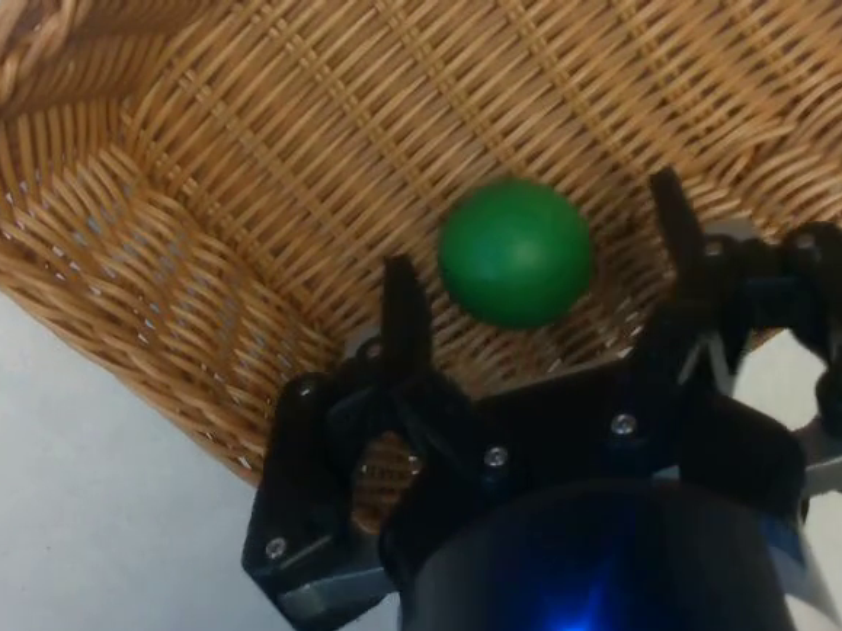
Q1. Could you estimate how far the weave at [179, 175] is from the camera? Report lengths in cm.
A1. 26.5

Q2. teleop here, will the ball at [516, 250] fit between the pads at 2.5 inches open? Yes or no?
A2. yes

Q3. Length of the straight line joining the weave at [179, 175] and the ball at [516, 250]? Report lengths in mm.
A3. 106

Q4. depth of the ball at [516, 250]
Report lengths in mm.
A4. 233

